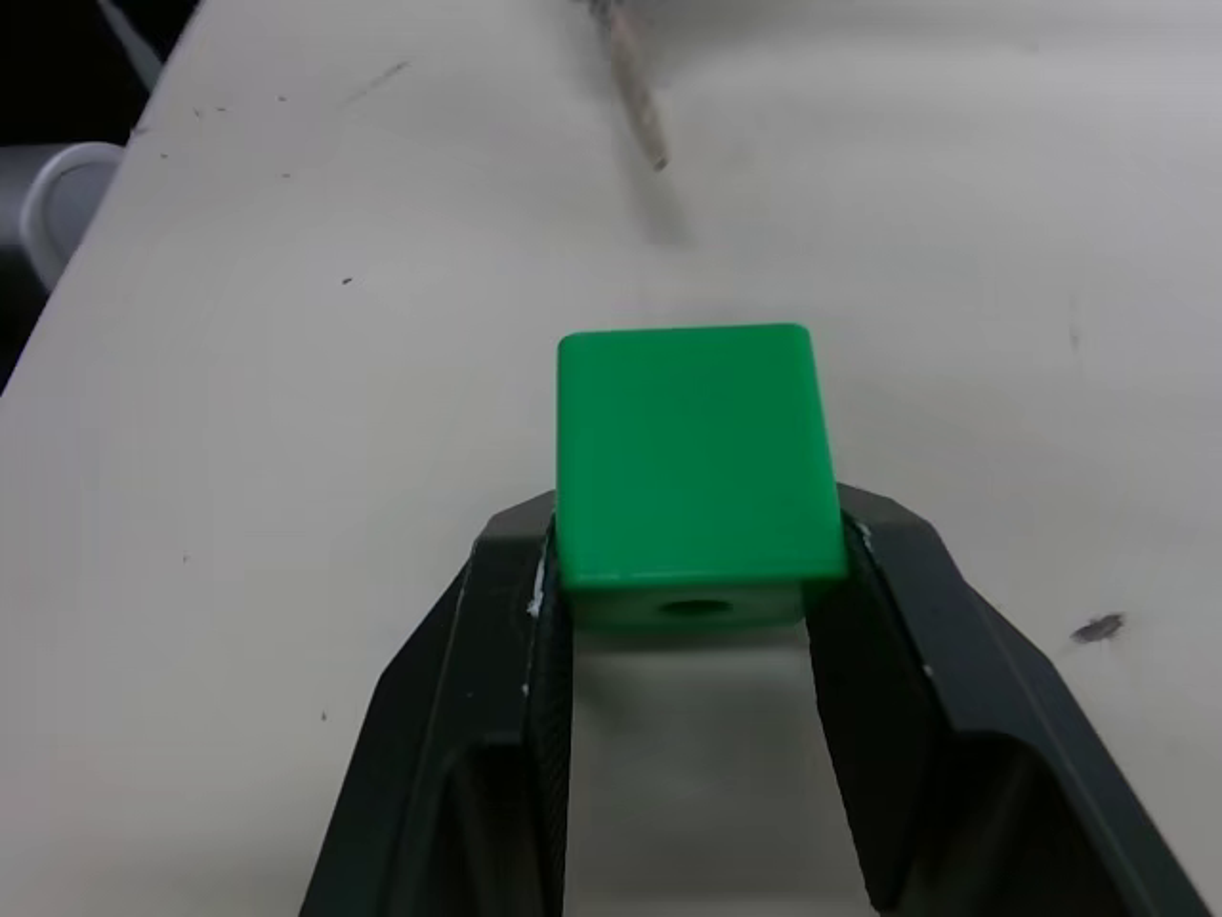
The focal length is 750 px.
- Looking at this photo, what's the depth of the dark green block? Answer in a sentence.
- It's about 7.5 cm away.
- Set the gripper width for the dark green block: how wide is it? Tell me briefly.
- Around 2.7 cm across.
